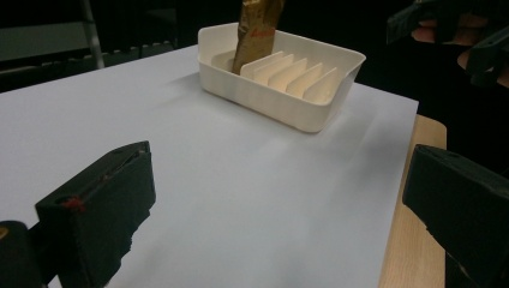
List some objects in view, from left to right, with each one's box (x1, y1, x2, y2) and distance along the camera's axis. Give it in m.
- white plastic dish rack: [198, 23, 366, 132]; 0.378 m
- brown paper packet: [232, 0, 285, 74]; 0.379 m

